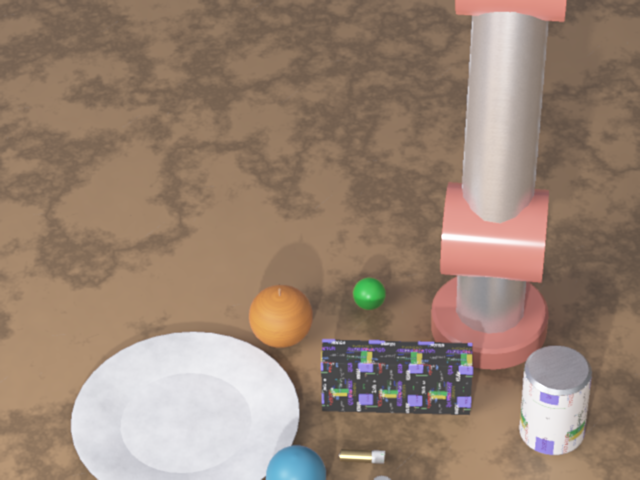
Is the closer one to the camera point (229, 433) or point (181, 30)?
point (229, 433)

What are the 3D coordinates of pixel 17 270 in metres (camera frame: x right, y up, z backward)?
(-0.382, -0.039, -2.299)

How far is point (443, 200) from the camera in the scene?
2.38 m

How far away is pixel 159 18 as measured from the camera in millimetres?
2675

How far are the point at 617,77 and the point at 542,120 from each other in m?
0.14

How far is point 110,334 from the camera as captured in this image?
2.21 meters

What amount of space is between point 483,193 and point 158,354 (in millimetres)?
443

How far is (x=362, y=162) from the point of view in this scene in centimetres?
243.5

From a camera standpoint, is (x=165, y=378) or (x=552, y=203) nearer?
(x=165, y=378)

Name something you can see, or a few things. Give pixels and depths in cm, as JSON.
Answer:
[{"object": "battery", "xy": [362, 456], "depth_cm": 205.3}, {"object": "can", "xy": [555, 400], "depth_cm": 199.6}]

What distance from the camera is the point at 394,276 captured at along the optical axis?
89.67 inches

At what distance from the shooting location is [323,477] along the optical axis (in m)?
2.00

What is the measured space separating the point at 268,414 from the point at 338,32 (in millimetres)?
741

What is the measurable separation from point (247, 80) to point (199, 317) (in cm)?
46.4

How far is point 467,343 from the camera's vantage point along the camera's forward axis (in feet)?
6.82

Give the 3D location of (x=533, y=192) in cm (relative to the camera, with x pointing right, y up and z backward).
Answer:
(24.2, 5.4, -206.0)

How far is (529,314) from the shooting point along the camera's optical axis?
2177mm
